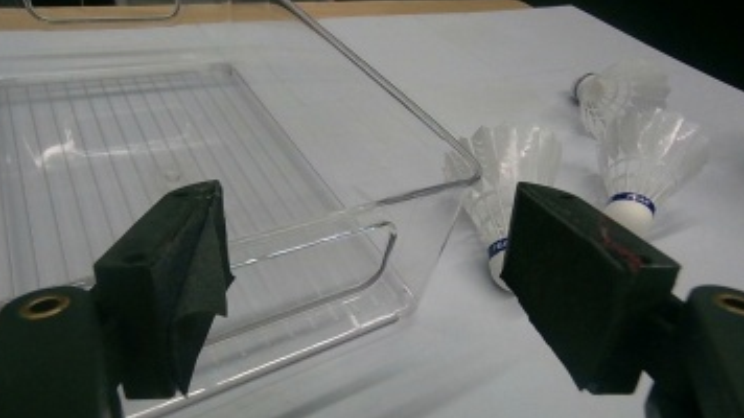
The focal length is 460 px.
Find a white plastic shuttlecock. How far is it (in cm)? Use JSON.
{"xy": [653, 143], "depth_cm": 26.8}
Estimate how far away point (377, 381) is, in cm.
17.7
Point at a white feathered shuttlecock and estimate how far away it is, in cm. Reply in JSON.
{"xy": [515, 149], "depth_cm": 22.5}
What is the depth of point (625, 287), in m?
0.074
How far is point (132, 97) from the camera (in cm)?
29.4
